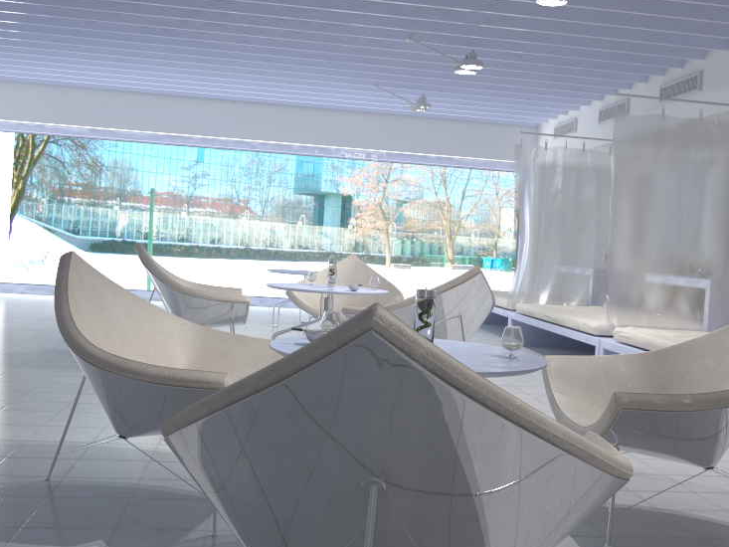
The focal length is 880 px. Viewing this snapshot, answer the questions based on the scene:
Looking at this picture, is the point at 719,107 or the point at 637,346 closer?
the point at 637,346

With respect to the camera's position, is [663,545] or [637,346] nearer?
[663,545]

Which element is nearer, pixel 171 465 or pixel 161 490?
pixel 161 490

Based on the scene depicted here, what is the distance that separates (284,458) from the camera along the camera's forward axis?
4.62 ft

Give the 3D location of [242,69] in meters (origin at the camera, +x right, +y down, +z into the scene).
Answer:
(-1.22, -2.04, 8.80)

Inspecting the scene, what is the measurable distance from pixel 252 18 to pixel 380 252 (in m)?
6.21

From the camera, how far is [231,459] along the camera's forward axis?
147cm

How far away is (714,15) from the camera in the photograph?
18.7 ft

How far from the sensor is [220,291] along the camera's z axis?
6.32 m

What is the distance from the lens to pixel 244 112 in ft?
34.7

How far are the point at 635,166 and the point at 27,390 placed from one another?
403 cm

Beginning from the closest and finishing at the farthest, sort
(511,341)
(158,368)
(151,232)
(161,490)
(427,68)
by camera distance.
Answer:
1. (158,368)
2. (511,341)
3. (161,490)
4. (427,68)
5. (151,232)

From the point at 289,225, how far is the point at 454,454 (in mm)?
11223

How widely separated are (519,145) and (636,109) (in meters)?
1.12

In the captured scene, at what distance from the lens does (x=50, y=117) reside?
33.9ft

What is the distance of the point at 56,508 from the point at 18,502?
0.13 metres

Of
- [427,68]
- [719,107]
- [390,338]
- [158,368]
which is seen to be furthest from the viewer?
[427,68]

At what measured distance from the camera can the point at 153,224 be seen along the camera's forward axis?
12.3 m

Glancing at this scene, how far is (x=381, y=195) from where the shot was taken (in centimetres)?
1259

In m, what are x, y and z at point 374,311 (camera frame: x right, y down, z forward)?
(0.01, 0.05, 1.24)

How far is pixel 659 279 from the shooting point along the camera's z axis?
5.98 metres

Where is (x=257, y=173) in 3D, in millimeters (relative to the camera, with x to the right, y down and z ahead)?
(-1500, -1400, 12378)

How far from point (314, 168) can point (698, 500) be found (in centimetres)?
979
